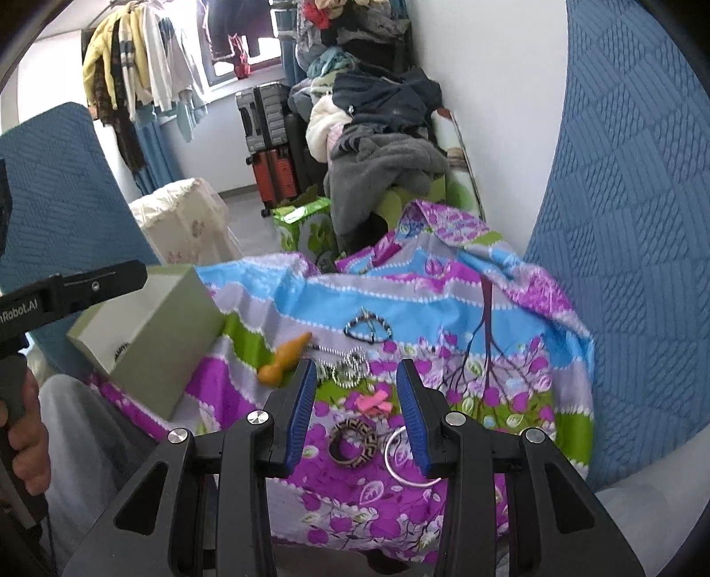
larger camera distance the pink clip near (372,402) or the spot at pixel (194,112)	the spot at pixel (194,112)
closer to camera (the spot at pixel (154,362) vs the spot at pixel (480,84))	the spot at pixel (154,362)
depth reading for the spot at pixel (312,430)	25 cm
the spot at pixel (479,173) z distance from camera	65 cm
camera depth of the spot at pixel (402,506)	18 cm
